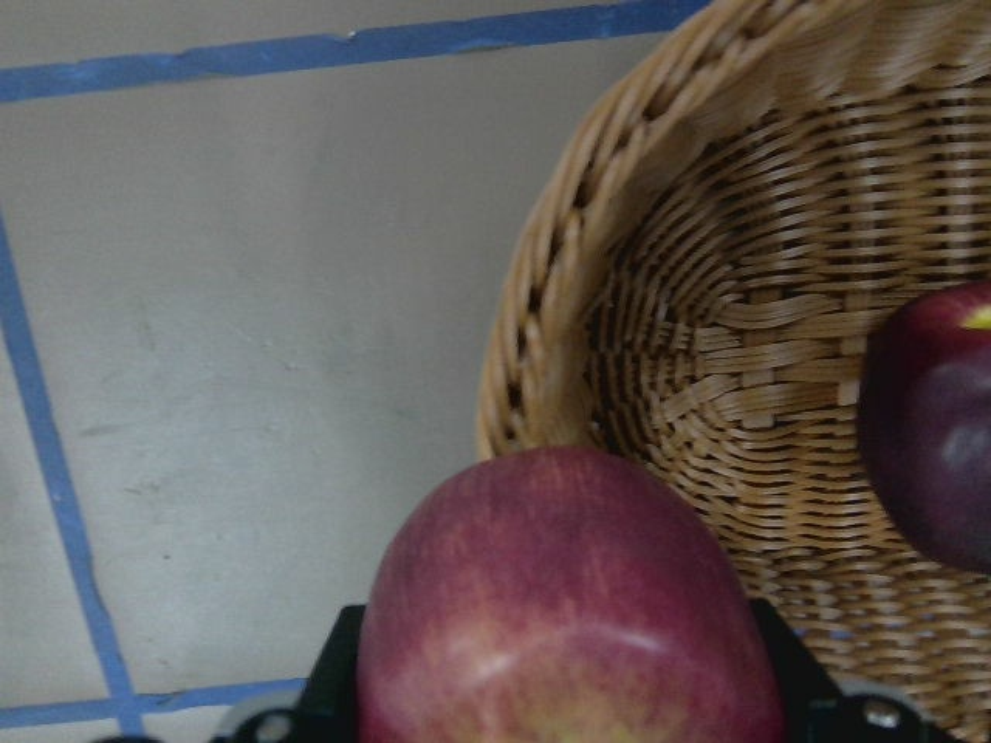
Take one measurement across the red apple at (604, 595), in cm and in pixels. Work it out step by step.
Actual size ≈ 6.3 cm
Opposite edges: (372, 595), (744, 595)
Apparent size = 744 - 372 = 372 px
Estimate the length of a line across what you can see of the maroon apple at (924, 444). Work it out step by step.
Actual size ≈ 7.7 cm
Opposite edges: (924, 297), (924, 553)
Apparent size = 553 - 297 = 256 px
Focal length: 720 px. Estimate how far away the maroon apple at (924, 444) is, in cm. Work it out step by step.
Depth = focal length · actual size / apparent size = 720 · 7.7 / 256 = 21.7 cm
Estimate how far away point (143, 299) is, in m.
0.247
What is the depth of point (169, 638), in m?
0.284
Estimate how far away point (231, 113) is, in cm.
23.1
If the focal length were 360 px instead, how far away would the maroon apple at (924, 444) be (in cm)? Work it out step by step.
Depth = focal length · actual size / apparent size = 360 · 7.7 / 256 = 10.8 cm
